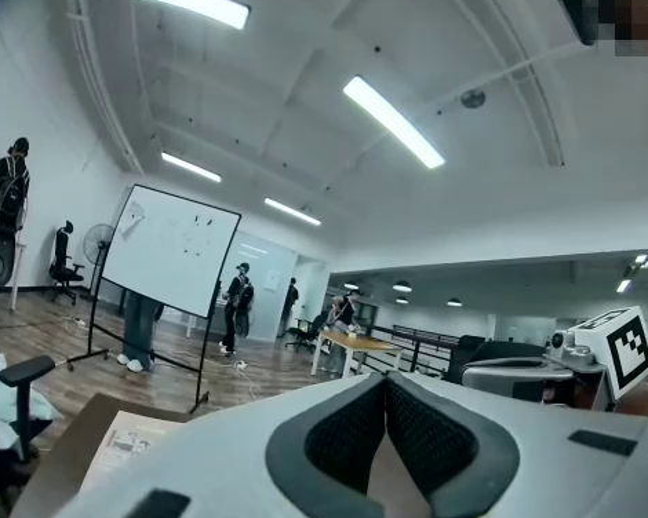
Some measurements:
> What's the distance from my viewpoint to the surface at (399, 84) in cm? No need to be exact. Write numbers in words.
one hundred ninety-three centimetres
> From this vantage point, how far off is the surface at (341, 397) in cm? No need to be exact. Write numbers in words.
seven centimetres
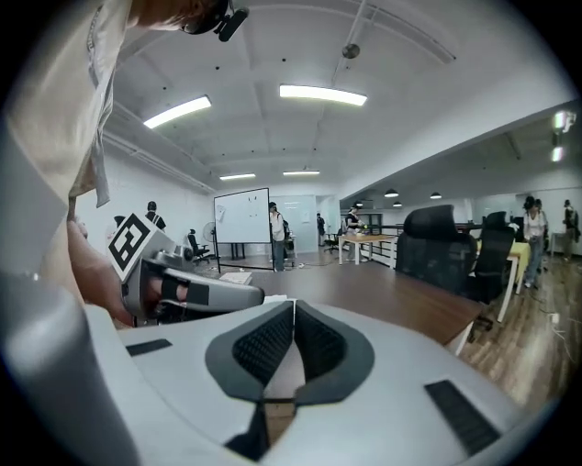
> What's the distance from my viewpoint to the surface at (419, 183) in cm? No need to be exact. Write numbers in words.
three hundred fifty-nine centimetres
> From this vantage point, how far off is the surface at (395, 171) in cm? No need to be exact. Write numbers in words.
two hundred forty-two centimetres
